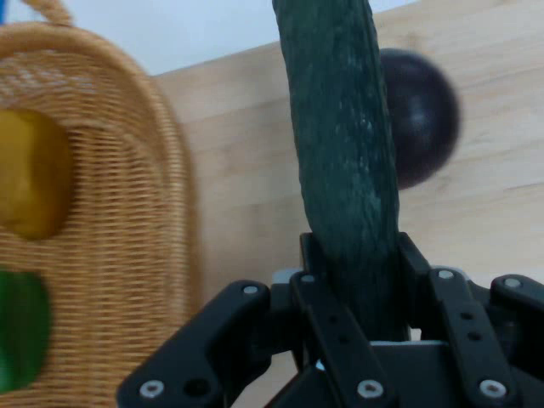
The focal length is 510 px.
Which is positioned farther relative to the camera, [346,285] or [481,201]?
[481,201]

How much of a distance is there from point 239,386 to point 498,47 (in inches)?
11.68

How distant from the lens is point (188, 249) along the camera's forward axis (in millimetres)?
334

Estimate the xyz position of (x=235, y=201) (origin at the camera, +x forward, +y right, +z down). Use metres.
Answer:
(0.362, -0.027, -0.002)

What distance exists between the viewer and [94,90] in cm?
38.9

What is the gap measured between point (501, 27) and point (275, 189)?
18.3cm

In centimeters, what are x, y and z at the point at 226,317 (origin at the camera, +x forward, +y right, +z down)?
(12.9, -1.2, 2.9)

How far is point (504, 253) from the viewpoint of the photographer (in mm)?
307

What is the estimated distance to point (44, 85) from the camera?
1.298 ft

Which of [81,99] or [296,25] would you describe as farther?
[81,99]

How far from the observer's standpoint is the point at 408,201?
0.329 meters

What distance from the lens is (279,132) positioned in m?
0.366

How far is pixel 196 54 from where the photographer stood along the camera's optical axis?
1.315ft

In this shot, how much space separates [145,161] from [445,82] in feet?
0.692

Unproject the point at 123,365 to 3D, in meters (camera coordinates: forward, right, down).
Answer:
(0.345, -0.099, 0.108)

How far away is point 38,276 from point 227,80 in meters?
0.199

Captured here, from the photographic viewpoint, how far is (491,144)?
324 millimetres

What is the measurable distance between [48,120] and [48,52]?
56mm

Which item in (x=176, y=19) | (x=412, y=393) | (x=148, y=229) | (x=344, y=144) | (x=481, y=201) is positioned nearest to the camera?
(x=412, y=393)

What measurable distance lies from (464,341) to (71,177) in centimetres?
32.9

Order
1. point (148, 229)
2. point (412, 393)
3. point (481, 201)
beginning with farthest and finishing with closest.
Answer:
point (148, 229)
point (481, 201)
point (412, 393)

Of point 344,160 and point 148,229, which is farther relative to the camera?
point 148,229

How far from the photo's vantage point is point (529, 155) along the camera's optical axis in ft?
1.037
